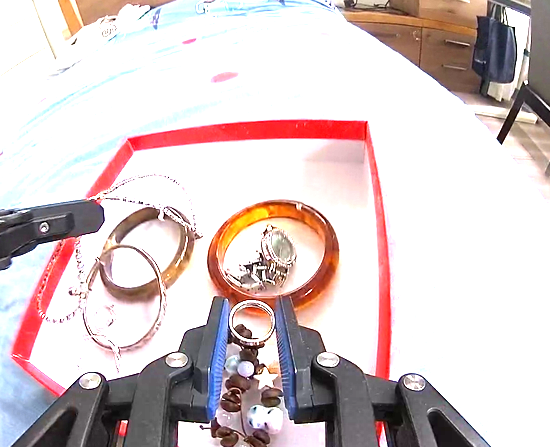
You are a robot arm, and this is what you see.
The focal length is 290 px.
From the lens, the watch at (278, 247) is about 16 cm away.
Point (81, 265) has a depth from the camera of 17 cm.
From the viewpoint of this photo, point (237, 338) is 13 cm away.
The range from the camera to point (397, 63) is 38 cm.
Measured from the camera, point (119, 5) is 115 cm away.
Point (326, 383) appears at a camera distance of 7 cm.
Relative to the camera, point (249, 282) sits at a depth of 15 cm.
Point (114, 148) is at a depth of 28 cm.
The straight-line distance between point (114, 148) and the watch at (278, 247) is 25 cm.
